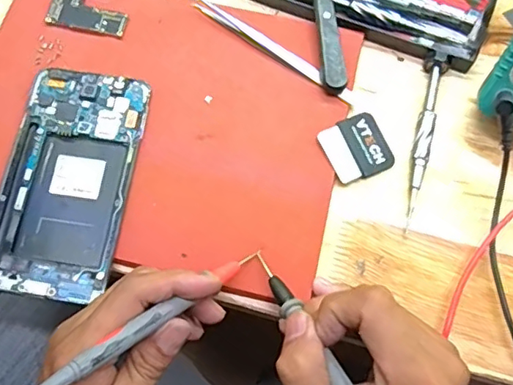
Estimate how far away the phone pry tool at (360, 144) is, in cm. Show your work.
Edges: (341, 120), (371, 177)
Actual span across the view ~ 4.1 cm
Apparent span = sqrt((371 - 341)**2 + (177 - 120)**2) = 64 px
Focal length ~ 550 px
Depth = focal length * actual span / apparent span = 550 * 4.1 / 64 = 35.2 cm
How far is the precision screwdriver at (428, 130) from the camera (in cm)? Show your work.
Edges: (440, 51), (404, 226)
Actual span across the view ~ 11.4 cm
Apparent span = sqrt((440 - 404)**2 + (226 - 51)**2) = 179 px
Depth = focal length * actual span / apparent span = 550 * 11.4 / 179 = 35.0 cm
